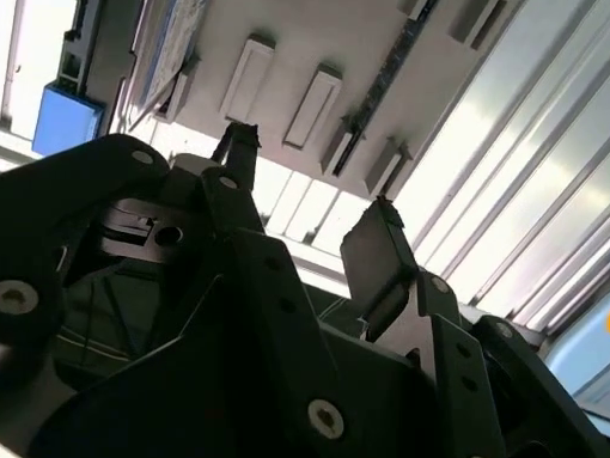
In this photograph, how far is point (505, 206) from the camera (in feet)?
1.21

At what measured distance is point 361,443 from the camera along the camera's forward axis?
0.06 m

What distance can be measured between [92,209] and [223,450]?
0.154 feet

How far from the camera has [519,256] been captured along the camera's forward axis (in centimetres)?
39.4

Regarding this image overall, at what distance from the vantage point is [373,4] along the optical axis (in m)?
0.28

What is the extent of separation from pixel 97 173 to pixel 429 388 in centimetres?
7.3

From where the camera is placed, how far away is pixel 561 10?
0.29 metres

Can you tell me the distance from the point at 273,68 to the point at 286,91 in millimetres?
17

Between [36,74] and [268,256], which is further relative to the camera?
[36,74]

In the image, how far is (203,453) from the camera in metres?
0.06

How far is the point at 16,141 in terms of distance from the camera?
12.99 inches

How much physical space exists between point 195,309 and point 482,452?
55 mm

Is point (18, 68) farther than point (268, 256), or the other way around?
point (18, 68)

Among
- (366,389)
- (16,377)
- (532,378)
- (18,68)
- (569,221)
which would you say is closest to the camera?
(16,377)

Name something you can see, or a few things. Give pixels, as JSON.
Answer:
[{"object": "disk", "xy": [176, 31]}]

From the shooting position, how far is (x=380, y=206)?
0.488ft

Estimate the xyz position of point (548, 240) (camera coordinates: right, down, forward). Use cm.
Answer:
(19.3, 0.9, 38.7)

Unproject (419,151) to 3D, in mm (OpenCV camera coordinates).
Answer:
(81, -55, 341)
